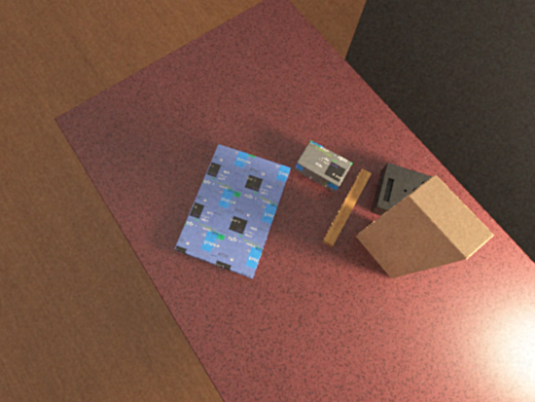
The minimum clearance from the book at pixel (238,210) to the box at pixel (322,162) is 1 centimetre.
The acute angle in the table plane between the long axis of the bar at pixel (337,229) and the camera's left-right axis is 60 degrees.
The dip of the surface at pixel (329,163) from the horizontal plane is 0 degrees.
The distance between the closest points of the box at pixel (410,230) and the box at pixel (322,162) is 7 centimetres.
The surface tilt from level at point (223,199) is 0 degrees.
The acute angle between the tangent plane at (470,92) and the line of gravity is 0 degrees.
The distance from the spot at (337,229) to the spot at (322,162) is 11 centimetres.
